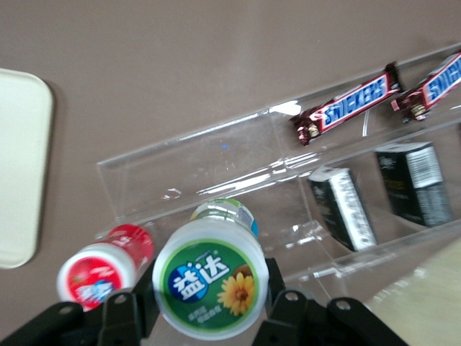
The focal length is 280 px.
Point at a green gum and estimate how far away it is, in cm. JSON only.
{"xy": [210, 285], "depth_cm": 12.3}
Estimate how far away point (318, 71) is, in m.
0.37
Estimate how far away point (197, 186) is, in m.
0.38
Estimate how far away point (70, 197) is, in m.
0.38
